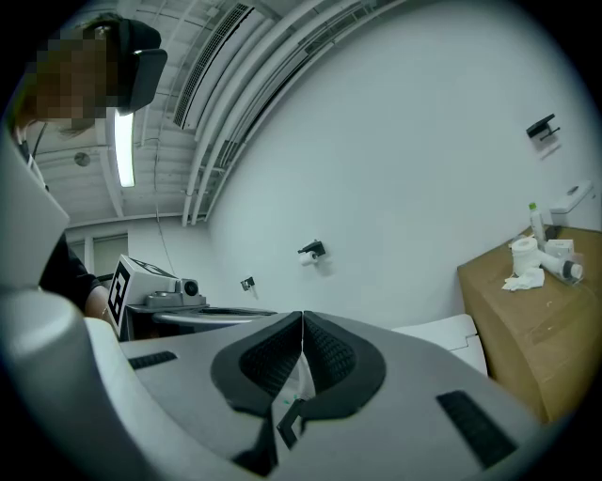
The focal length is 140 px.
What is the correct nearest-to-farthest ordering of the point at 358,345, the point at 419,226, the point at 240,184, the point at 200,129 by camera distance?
the point at 358,345, the point at 419,226, the point at 200,129, the point at 240,184

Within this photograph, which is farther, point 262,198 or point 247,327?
point 262,198

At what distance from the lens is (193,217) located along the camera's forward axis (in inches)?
86.90

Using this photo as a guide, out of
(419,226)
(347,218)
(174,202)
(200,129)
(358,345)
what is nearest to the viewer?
(358,345)

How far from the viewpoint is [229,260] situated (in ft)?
6.88

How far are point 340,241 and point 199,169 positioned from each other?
2003 millimetres

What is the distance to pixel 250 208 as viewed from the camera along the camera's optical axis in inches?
60.50

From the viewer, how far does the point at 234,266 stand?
198.8 centimetres

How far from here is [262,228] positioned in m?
1.44

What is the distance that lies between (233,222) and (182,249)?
132.1cm

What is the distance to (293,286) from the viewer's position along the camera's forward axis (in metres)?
1.26

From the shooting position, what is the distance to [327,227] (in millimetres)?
979

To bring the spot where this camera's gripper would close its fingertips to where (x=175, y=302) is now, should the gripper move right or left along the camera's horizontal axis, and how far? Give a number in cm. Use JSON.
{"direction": "left", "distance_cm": 12.6}

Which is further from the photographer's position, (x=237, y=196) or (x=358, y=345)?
(x=237, y=196)

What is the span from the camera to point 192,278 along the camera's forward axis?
2082 millimetres

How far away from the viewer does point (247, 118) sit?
119.4cm

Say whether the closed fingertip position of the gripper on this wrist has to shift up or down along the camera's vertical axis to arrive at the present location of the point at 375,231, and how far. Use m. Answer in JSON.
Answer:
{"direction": "up", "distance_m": 0.114}

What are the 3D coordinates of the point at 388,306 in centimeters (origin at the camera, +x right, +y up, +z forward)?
(54.7, -41.3, 77.1)

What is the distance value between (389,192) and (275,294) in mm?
1385

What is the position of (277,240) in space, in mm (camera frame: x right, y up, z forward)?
(-234, 17, 1320)

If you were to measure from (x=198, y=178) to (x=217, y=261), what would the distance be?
4.997 feet

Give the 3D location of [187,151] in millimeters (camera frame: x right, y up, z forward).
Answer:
(-1521, 1204, 1387)

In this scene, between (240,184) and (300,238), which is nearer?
(300,238)

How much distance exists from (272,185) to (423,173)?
3.842 feet

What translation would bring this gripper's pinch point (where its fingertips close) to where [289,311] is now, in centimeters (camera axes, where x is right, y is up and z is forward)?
(-12.1, -66.2, 125.4)

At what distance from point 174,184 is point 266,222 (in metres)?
1.85

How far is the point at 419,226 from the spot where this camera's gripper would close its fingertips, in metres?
0.83
